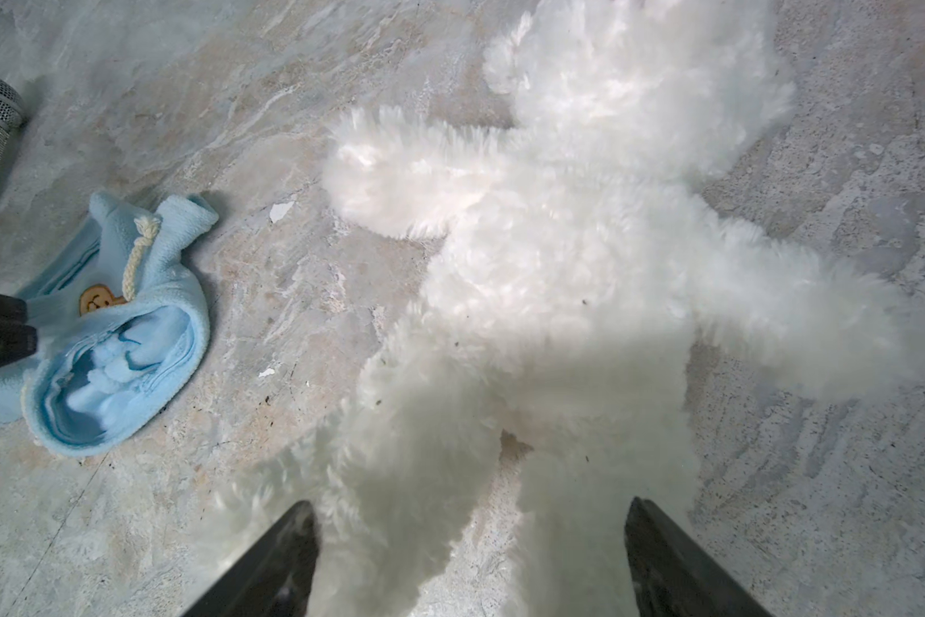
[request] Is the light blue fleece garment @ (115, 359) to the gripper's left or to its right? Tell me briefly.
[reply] Measured against the claw, the light blue fleece garment @ (115, 359) lies left.
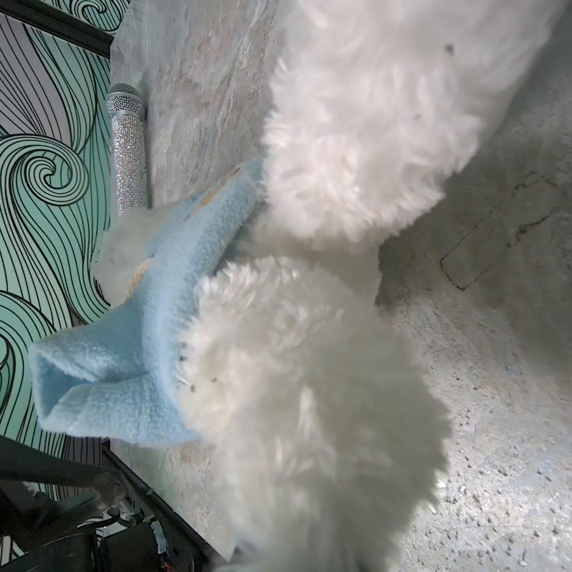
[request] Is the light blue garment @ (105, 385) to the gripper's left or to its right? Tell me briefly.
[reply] Measured against the claw, the light blue garment @ (105, 385) lies left.
